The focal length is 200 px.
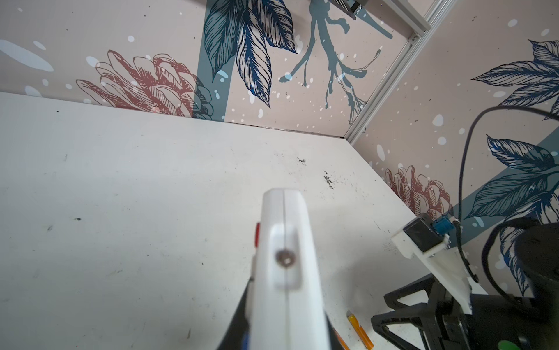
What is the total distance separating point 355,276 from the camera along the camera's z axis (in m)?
0.36

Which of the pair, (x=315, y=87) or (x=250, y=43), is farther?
(x=315, y=87)

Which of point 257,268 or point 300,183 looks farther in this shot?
point 300,183

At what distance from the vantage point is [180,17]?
0.40 metres

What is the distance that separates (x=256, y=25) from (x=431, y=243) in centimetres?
51.9

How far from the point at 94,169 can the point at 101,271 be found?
0.16m

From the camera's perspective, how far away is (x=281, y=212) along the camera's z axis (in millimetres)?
78

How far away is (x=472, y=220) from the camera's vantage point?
56.0 cm

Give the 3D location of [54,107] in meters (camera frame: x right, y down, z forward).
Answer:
(-0.398, -0.105, 0.349)

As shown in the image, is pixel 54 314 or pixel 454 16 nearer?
pixel 54 314

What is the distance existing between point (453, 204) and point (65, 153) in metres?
0.91

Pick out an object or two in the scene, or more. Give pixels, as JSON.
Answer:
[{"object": "remote control", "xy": [284, 273]}]

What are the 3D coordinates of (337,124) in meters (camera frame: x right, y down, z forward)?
(0.248, -0.181, 0.819)

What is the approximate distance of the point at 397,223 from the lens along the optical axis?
0.55m

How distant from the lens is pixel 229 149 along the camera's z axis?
0.47 metres

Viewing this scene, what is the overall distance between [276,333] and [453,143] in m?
0.76

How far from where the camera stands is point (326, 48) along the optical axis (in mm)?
581

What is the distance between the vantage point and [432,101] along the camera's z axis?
0.64 m
